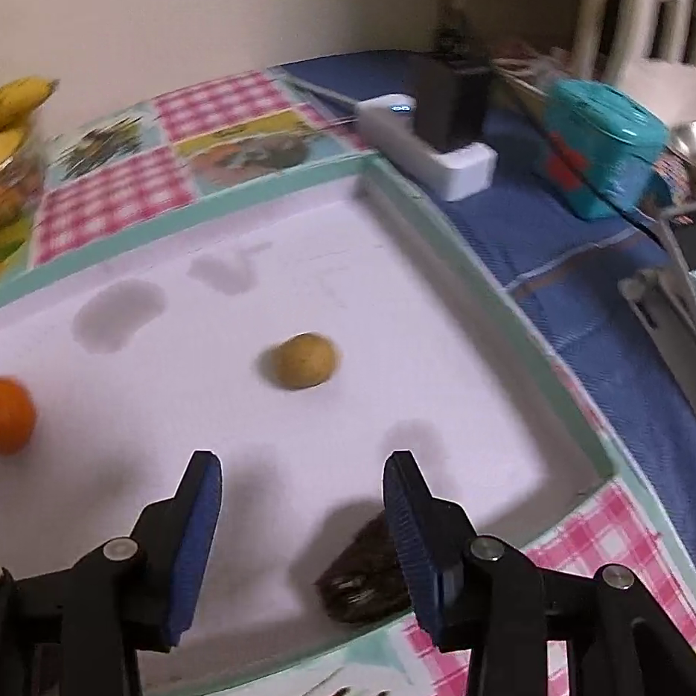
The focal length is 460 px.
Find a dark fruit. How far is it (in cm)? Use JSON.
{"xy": [365, 569], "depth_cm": 14.7}
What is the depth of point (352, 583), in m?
0.147
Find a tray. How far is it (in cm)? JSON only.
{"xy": [458, 252], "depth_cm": 22.4}
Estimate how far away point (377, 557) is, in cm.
14.8
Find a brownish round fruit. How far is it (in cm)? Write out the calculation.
Position in the image: (301, 362)
Endpoints: (274, 370), (337, 351)
Size in pixels = sqrt((337 - 274)**2 + (370 - 351)**2) = 66 px
True size ~ 3.0 cm
Depth = focal length * true size / size in pixels = 460 * 3.0 / 66 = 20.9 cm
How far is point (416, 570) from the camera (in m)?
0.076
